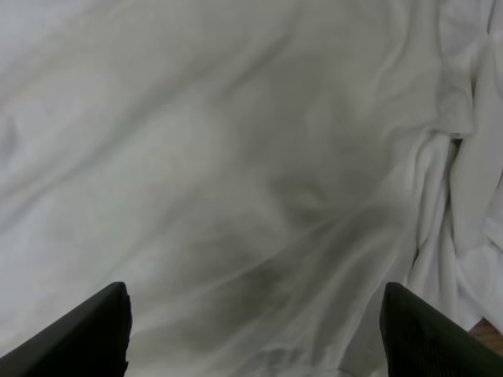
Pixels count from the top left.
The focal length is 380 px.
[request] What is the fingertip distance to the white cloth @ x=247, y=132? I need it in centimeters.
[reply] 12.7
